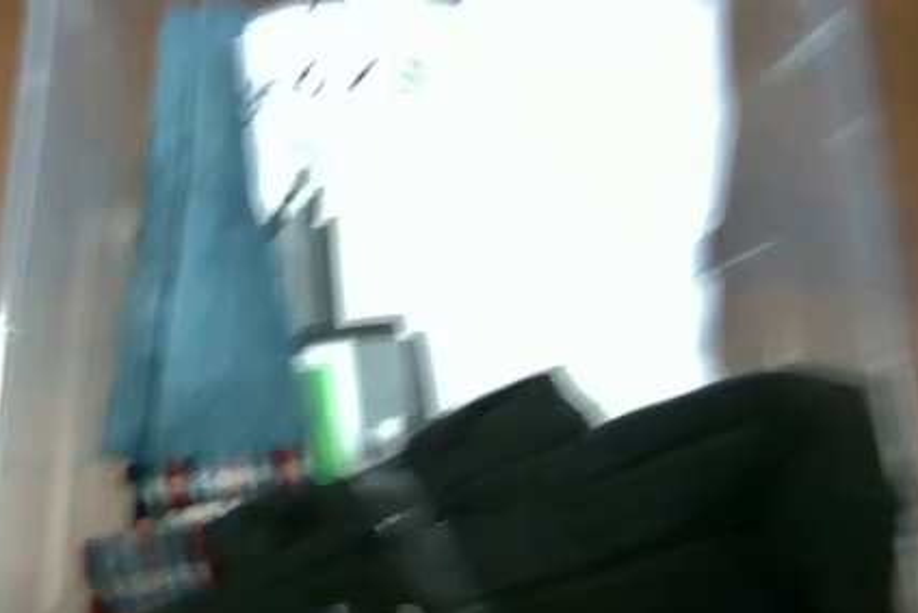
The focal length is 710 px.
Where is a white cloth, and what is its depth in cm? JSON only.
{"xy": [529, 217], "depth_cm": 23.2}
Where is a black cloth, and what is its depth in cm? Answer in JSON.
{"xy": [704, 566], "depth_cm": 18.9}
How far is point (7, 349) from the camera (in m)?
0.327
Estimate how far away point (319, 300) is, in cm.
22.0
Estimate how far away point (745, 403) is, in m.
0.191
